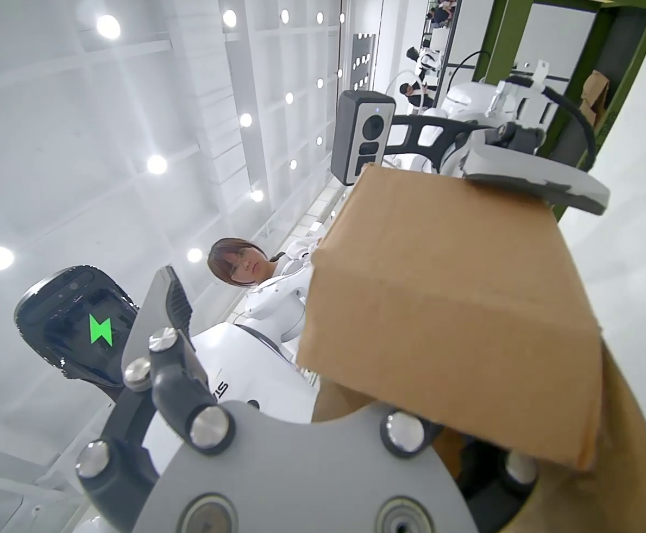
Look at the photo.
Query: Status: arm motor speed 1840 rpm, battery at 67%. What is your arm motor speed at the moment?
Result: 1840 rpm
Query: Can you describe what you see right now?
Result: A brown cardboard box is close to the gripper, with white robot parts and a person with reddish-brown hair behind it in a bright, white-walled room.
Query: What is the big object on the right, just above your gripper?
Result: a cardboard box
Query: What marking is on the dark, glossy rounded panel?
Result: a green zigzag symbol
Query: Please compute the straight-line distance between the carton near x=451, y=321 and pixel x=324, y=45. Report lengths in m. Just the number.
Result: 6.70
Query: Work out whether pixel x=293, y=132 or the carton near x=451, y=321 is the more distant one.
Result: pixel x=293, y=132
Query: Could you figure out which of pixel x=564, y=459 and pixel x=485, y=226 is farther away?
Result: pixel x=485, y=226
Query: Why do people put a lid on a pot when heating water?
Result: A lid traps heat and steam, so the water boils faster.
